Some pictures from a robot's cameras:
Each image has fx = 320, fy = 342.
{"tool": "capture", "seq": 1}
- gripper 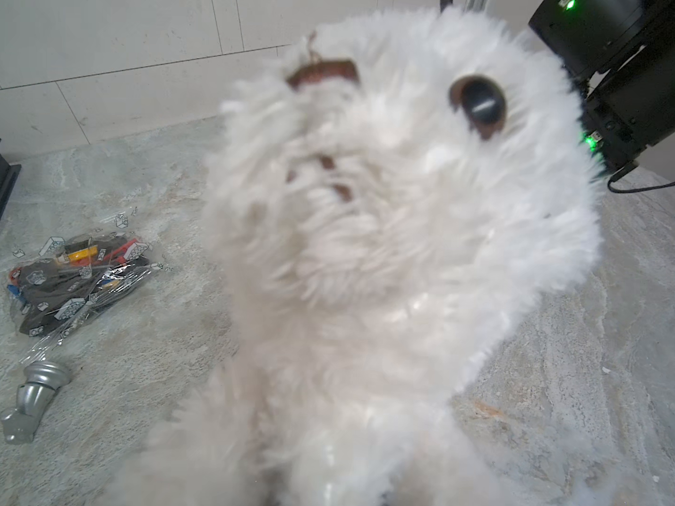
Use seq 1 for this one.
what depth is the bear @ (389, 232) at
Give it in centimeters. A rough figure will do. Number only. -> 6
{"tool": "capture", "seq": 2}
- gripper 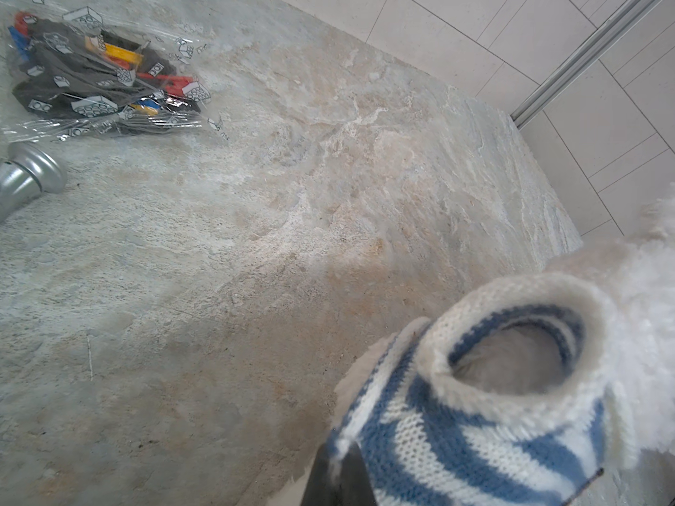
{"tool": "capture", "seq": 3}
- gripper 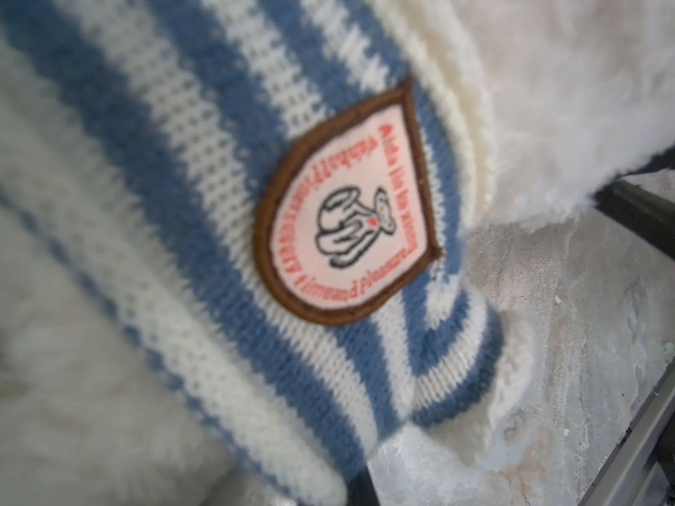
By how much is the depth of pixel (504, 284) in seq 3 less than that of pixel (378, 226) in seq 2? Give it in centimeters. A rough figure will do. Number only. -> 13
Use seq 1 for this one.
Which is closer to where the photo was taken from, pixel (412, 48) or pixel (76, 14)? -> pixel (412, 48)
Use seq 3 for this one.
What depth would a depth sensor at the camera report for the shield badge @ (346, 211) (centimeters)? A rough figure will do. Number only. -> 6
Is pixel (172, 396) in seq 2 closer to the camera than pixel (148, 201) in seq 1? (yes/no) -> Yes.
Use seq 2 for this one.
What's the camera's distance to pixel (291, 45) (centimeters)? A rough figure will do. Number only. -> 44
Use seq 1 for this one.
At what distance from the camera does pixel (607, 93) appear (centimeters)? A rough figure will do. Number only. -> 23
